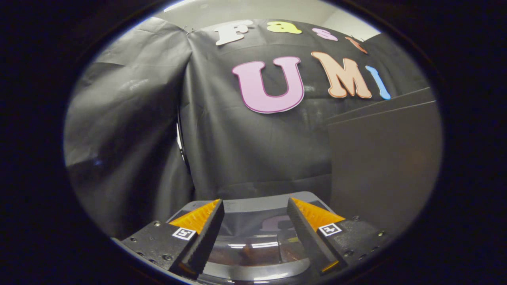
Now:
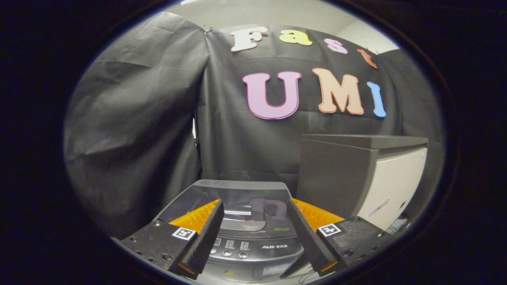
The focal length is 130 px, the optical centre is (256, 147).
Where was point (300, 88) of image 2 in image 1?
[301, 73]
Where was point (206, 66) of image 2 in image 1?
[189, 63]
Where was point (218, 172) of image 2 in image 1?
[216, 189]
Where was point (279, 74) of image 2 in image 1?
[274, 60]
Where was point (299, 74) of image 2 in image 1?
[298, 59]
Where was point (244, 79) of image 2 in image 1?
[234, 70]
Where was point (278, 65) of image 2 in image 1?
[271, 52]
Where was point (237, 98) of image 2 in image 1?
[228, 94]
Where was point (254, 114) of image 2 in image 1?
[252, 109]
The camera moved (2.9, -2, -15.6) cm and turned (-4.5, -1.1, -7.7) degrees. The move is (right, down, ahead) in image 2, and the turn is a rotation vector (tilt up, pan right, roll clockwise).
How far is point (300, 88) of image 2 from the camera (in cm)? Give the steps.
Same point in image 1: (301, 73)
Lens distortion: too large to triangulate
Depth by eye ≈ 57.1 cm
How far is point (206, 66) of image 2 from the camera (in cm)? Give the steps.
Same point in image 1: (189, 63)
Lens distortion: too large to triangulate
Depth by eye ≈ 55.2 cm
